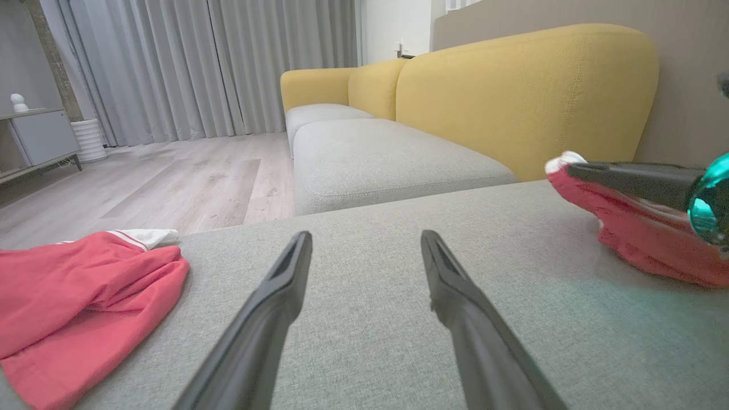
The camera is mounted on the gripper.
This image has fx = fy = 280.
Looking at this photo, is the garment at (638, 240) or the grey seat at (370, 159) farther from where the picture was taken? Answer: The grey seat
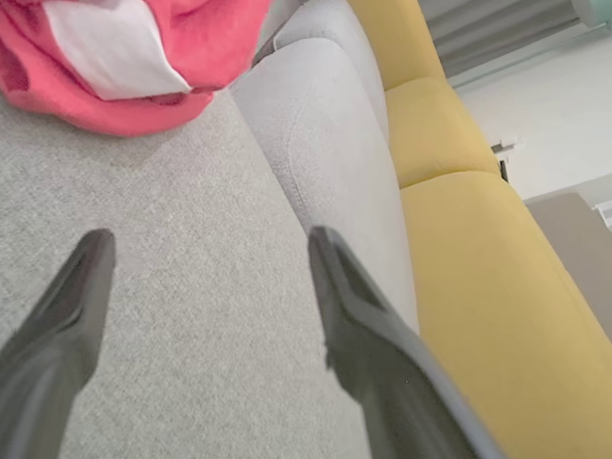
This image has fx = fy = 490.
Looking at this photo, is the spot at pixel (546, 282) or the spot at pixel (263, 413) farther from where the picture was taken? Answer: The spot at pixel (546, 282)
